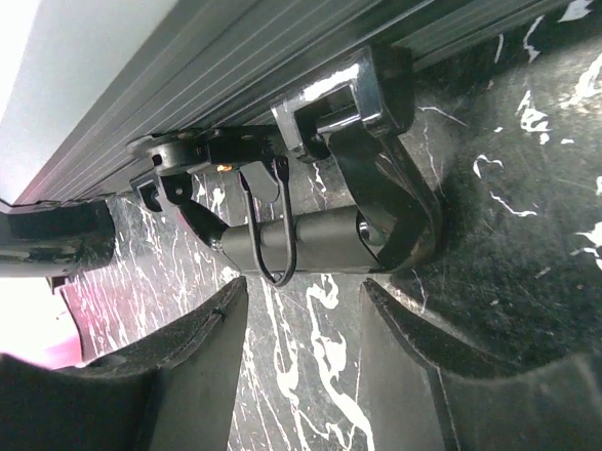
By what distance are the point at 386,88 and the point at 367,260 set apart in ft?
0.206

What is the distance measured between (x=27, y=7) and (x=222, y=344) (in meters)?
0.080

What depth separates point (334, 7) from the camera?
0.065 m

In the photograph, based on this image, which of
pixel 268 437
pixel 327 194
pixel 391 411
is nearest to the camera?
pixel 391 411

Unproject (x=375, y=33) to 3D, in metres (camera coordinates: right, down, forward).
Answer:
(0.015, -0.038, 0.080)

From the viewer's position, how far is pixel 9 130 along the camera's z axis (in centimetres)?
11.6

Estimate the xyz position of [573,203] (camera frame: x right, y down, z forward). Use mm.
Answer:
(71, -6, 102)

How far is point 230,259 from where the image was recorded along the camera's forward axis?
0.196 metres

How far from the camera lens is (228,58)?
76 mm

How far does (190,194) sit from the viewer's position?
187 millimetres

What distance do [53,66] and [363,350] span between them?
0.114 meters

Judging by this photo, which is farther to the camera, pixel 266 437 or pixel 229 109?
pixel 266 437

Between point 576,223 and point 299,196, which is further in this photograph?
point 299,196

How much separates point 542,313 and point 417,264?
0.041m

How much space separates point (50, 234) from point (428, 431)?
38.1 centimetres

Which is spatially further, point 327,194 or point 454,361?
point 327,194

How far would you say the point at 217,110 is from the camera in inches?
4.28

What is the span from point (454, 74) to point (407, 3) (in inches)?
2.19

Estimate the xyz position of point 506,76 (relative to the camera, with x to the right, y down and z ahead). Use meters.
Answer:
(0.056, -0.040, 0.109)

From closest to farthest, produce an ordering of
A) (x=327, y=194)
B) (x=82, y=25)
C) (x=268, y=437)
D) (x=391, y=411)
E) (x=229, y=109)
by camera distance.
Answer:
(x=82, y=25)
(x=391, y=411)
(x=229, y=109)
(x=327, y=194)
(x=268, y=437)

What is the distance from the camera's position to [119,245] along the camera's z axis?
382mm

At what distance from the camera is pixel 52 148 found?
0.114 m

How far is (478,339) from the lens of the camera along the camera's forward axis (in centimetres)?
12.9
